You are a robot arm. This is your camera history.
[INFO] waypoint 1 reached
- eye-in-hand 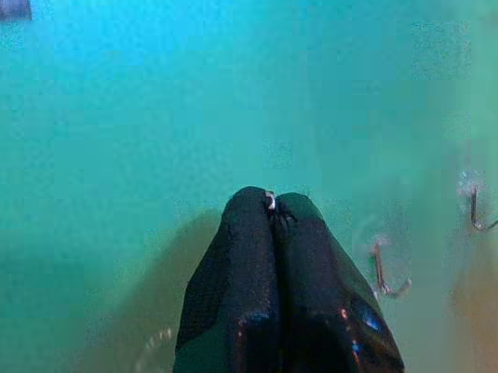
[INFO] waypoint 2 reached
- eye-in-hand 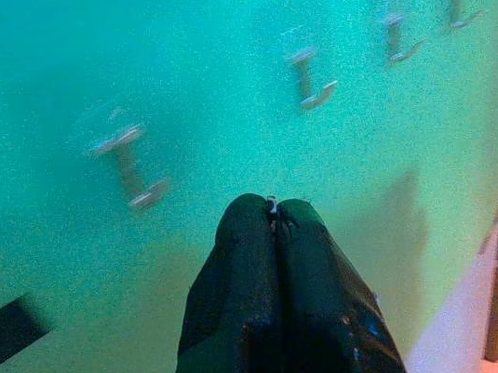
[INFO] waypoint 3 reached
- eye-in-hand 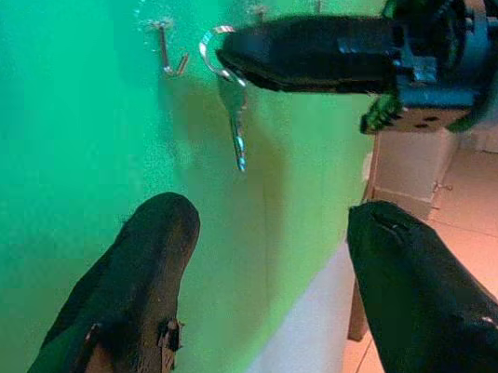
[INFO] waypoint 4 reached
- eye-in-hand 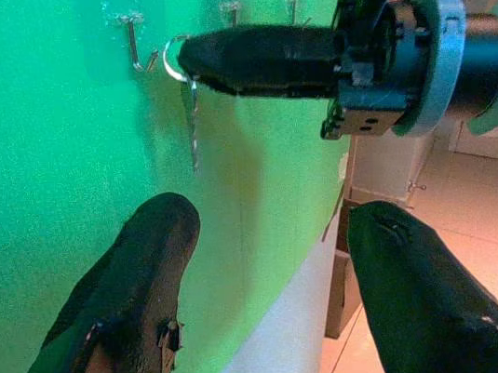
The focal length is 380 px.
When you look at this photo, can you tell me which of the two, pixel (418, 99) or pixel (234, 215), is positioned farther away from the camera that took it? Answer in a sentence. Comparing how far pixel (418, 99) and pixel (234, 215) are from the camera, the farther is pixel (234, 215).
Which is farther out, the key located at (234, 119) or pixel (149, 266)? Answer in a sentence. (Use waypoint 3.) Of the key located at (234, 119) and pixel (149, 266), the one sitting further away is the key located at (234, 119).
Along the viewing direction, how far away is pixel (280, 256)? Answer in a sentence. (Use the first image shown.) Seen from the camera, pixel (280, 256) lies at a depth of 7.3 centimetres.
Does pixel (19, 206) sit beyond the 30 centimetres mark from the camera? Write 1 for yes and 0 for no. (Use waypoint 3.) 0
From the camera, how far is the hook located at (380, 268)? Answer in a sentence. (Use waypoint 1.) Along the camera's viewing axis, the hook located at (380, 268) is 18.1 centimetres out.
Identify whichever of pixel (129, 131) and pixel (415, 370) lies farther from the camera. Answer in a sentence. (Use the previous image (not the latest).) Between pixel (129, 131) and pixel (415, 370), the greater distance from the camera belongs to pixel (129, 131).
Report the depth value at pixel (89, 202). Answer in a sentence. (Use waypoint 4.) Pixel (89, 202) sits 17.0 centimetres from the camera.
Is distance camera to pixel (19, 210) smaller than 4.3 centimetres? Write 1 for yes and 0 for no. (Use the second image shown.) 0
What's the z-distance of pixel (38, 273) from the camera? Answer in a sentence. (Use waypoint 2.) Looking through the camera, pixel (38, 273) is about 11.6 centimetres away.
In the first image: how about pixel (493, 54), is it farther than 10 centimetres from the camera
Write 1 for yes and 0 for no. 1
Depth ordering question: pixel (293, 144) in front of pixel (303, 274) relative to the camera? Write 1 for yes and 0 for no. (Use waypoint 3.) 1
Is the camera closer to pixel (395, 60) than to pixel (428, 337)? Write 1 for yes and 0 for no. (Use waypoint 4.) 0
